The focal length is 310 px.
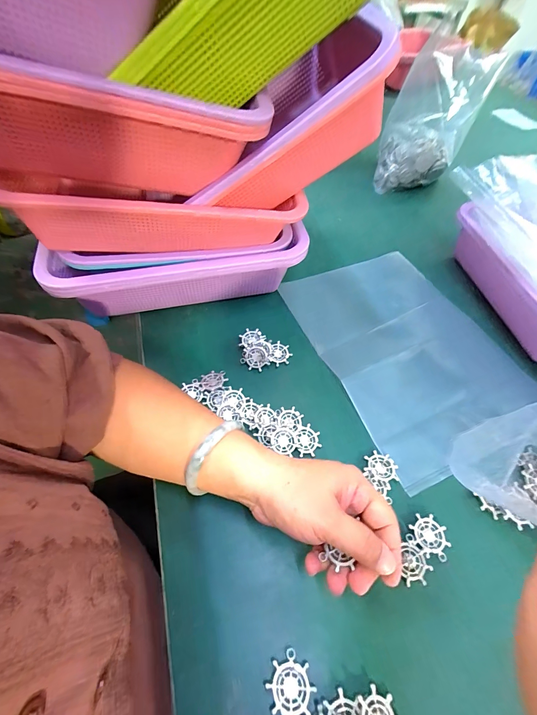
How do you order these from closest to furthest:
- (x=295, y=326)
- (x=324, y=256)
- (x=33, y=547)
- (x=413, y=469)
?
(x=33, y=547) < (x=413, y=469) < (x=295, y=326) < (x=324, y=256)

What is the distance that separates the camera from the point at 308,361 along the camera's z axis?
377 mm

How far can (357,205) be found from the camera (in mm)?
597

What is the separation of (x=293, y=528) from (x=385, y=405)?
0.189 meters

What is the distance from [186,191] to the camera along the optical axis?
0.931 feet

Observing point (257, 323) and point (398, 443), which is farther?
point (257, 323)

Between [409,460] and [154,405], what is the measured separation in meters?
0.256

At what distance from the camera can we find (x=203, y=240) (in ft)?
1.077

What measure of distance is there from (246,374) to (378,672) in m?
0.260

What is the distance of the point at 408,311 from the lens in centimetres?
44.2

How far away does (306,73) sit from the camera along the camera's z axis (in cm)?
37.6

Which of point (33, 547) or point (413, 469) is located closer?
point (33, 547)

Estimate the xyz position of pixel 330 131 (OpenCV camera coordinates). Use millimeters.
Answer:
(55, -203, 267)

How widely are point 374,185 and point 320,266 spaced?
0.296 metres

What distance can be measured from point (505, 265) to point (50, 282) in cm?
50.8

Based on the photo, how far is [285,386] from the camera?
0.353 metres

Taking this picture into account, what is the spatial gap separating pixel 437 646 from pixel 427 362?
0.863 ft

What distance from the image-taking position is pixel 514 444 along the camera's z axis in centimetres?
21.9

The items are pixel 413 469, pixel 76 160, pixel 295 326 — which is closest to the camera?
pixel 76 160

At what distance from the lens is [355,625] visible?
0.827 ft

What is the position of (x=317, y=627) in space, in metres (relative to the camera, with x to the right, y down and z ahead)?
(0.037, 0.205, 0.249)

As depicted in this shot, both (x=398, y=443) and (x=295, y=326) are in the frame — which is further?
(x=295, y=326)

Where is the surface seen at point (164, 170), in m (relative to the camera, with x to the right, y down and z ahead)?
(-0.090, -0.162, 0.254)
